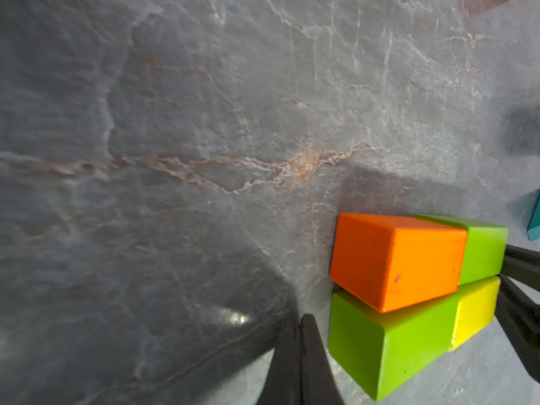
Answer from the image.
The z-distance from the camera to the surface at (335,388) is 6.1 centimeters.
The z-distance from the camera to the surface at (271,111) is 8.0 centimeters.
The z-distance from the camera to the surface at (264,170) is 8.2 centimeters.
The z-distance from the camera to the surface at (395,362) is 8.4 centimeters.
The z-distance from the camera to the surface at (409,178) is 12.2 centimeters.
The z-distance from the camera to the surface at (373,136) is 10.4 centimeters.
